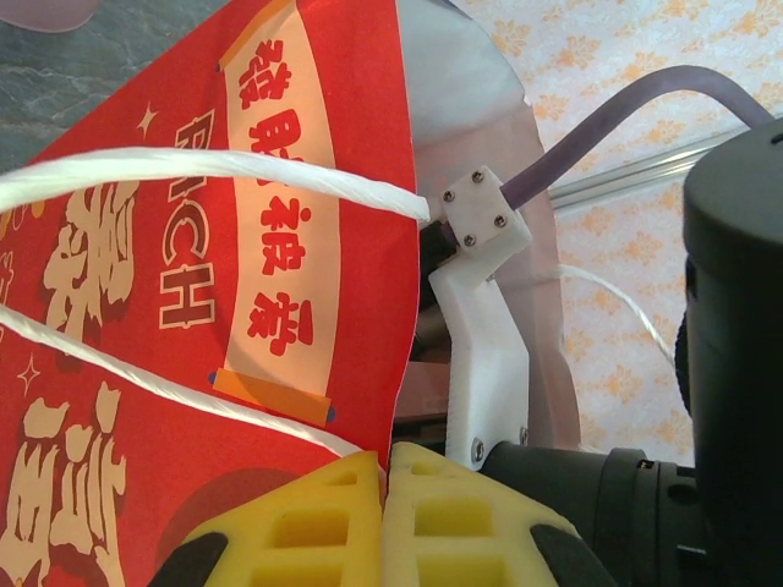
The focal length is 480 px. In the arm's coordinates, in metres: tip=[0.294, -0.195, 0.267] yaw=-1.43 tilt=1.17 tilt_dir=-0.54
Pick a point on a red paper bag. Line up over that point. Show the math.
Red paper bag: at (253, 292)
Going straight down, the gripper lands at: (391, 472)
Error right in the picture ~ -0.010 m
Error up in the picture ~ 0.042 m
Picture right, in the arm's axes = (cos(yaw), sin(yaw)) = (cos(-1.43), sin(-1.43)) = (0.140, -0.990)
Picture up, in the arm's axes = (-sin(yaw), cos(yaw)) = (0.990, 0.140)
Move = error right * picture right + error up * picture up = -0.010 * (0.140, -0.990) + 0.042 * (0.990, 0.140) = (0.040, 0.016) m
Goal = tip + move = (0.294, -0.195) + (0.040, 0.016) = (0.334, -0.179) m
Distance to move = sqrt(0.040**2 + 0.016**2) = 0.043 m
Lined up before moving (within 0.02 m)? 0.043 >= 0.02, so no
